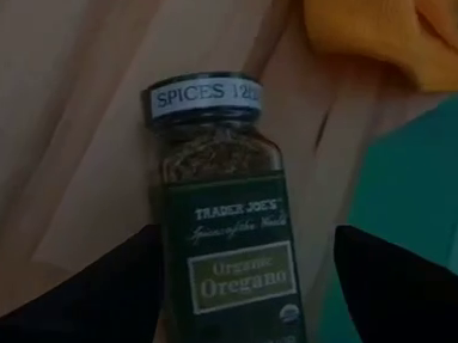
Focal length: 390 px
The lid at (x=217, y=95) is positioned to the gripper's left.
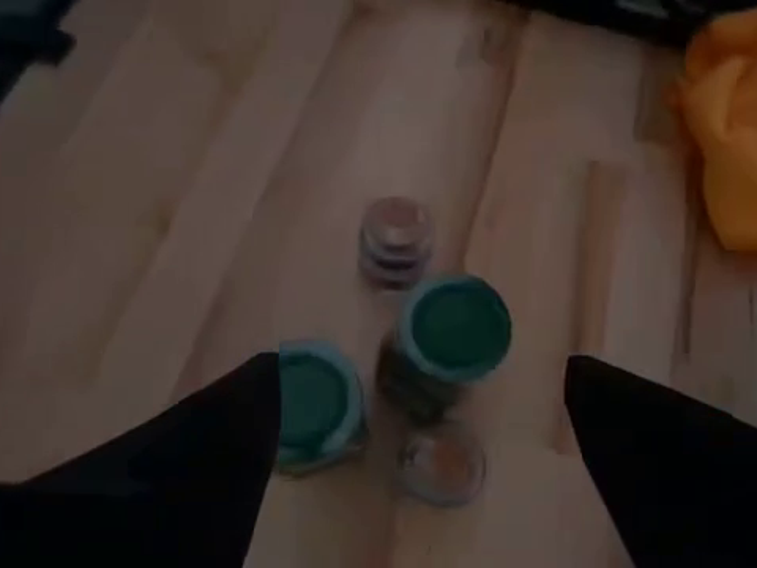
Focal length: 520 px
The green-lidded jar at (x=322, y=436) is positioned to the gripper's left.
